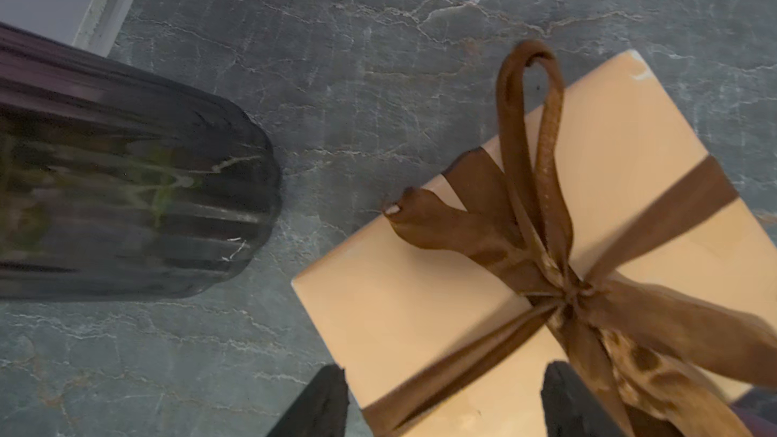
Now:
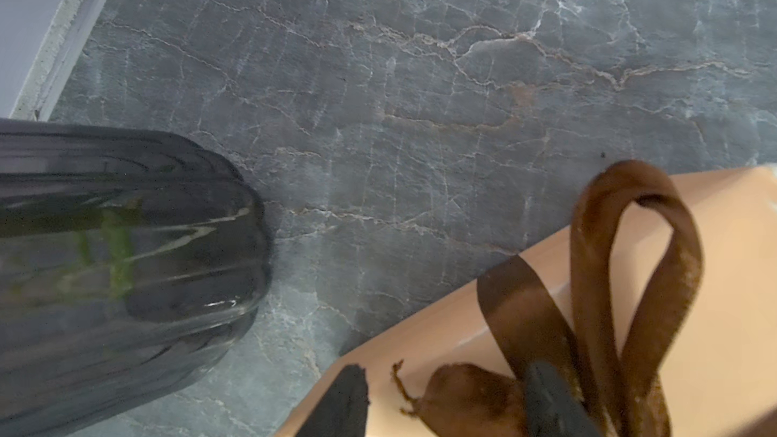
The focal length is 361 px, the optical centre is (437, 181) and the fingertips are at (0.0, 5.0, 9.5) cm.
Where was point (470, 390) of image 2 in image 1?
[433, 214]
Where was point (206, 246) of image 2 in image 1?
[230, 176]
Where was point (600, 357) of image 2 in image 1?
[521, 180]
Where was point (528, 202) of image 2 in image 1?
[483, 128]
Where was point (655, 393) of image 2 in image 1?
[557, 202]
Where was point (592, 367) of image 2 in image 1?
[513, 187]
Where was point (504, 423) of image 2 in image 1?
[458, 234]
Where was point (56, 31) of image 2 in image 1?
[82, 37]
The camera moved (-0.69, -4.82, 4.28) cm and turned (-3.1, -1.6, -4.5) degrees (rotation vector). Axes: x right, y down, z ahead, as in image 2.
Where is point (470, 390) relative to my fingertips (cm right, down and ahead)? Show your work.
Match in image 1: (433, 214)
Lens distortion: small
Corrected for the turn = (433, 214) rotated by (3.1, 1.6, 4.5) degrees = (441, 194)
Shift in y = 194 - 390 = -196 px
Pixels from centre = 194 - 181 = 13 px
Depth = (focal length * move down - pixels from centre * move ahead) / shift = (361 * (-4.82) - 13 * 4.28) / (-196) = (-1740.02 - 55.64) / (-196) = -1795.66 / (-196) = 9.2 cm
Right of the camera ~ 0.8 cm
Down from the camera ~ 5.0 cm
Offset = (right, down, depth) - fingertips = (0.8, 5.0, 9.2) - (0.0, 5.0, 9.5) = (0.8, 0.0, -0.3) cm
If I closed now, would that point be between the fingertips? yes
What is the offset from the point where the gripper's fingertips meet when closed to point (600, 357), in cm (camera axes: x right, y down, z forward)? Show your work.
Match in image 1: (521, 180)
Lens distortion: small
Corrected for the turn = (521, 180) rotated by (3.1, 1.6, 4.5) degrees = (532, 167)
Shift in y = 167 - 357 = -190 px
Pixels from centre = 167 - 181 = -14 px
Depth = (focal length * move down - pixels from centre * move ahead) / shift = (361 * (-4.82) - (-14) * 4.28) / (-190) = (-1740.02 - (-59.92)) / (-190) = -1680.1 / (-190) = 8.8 cm
Right of the camera ~ 4.0 cm
Down from the camera ~ 4.0 cm
Offset = (right, down, depth) - fingertips = (4.0, 4.0, 8.8) - (0.0, 5.0, 9.5) = (4.0, -1.0, -0.7) cm
If I closed now, would that point be between the fingertips? maybe
